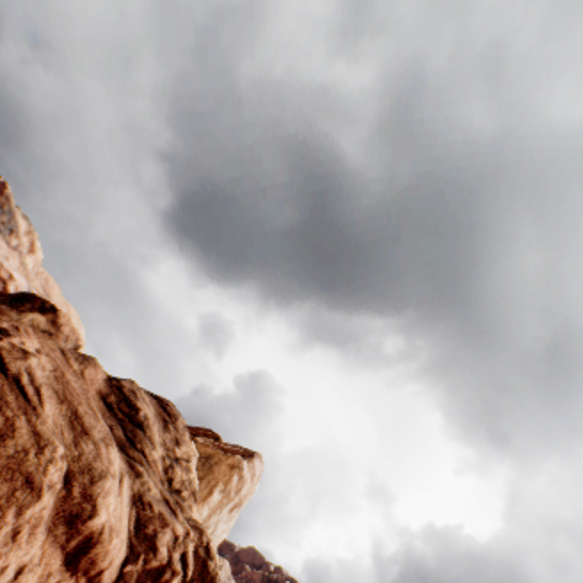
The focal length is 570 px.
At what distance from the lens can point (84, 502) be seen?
1514cm

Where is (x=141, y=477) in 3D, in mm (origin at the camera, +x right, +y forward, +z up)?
(-5106, 18898, -6465)

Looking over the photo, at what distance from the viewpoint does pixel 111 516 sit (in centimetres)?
1613

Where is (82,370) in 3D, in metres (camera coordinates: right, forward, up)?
(-7.30, 20.34, -2.99)

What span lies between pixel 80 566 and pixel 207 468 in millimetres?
21994

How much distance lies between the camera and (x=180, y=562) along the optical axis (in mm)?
18622

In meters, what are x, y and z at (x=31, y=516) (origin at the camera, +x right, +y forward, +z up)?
(-6.33, 13.45, -5.56)

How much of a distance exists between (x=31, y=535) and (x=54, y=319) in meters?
11.6

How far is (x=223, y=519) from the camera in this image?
39.2 m

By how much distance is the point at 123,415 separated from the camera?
2125 centimetres

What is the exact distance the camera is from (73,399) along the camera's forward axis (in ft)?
56.8

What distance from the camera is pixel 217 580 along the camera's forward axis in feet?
64.2

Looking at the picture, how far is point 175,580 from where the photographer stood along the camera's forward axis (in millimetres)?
18147

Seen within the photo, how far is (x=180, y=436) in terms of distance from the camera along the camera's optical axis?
79.5ft

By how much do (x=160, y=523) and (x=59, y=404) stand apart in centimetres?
543
